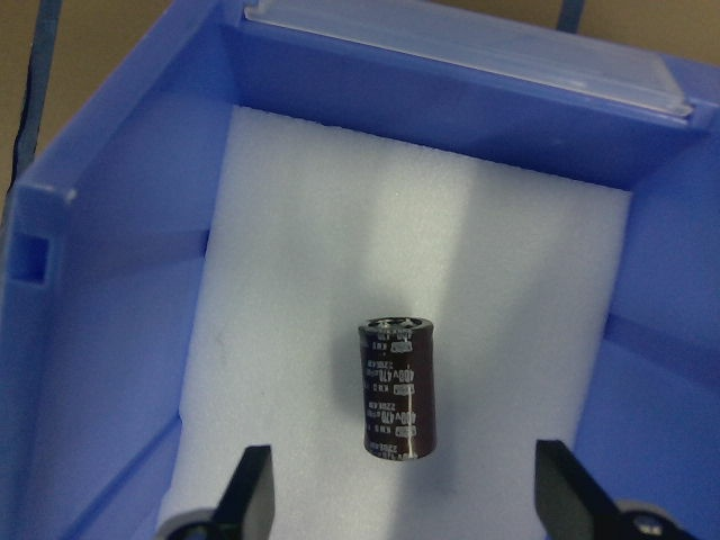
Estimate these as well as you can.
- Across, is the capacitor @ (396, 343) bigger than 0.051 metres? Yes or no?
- No.
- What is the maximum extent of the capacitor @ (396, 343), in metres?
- 0.057 metres or so.
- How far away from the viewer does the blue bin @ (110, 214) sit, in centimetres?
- It's 13.8 centimetres away.
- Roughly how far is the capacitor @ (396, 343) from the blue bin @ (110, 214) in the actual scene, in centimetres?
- Best guess: 11.2 centimetres.
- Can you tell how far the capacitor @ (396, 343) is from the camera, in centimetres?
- It's roughly 20.3 centimetres from the lens.
